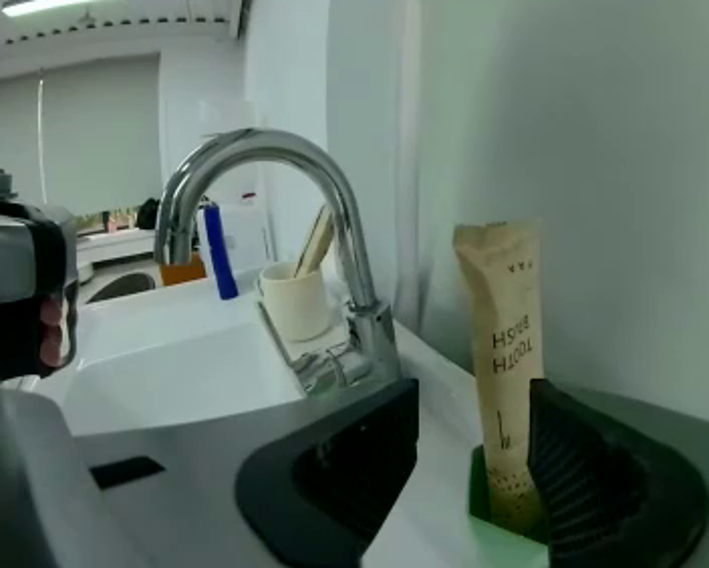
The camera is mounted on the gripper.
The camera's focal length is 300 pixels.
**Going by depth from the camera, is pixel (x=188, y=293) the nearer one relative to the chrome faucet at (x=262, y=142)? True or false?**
false

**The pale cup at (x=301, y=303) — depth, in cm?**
Around 43.0 centimetres.

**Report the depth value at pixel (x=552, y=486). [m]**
Looks like 0.080 metres.

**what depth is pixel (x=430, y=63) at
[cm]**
I'd say 41.2 centimetres.

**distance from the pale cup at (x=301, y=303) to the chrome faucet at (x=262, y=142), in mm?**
Roughly 258 millimetres.

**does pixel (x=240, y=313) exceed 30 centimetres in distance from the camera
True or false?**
true

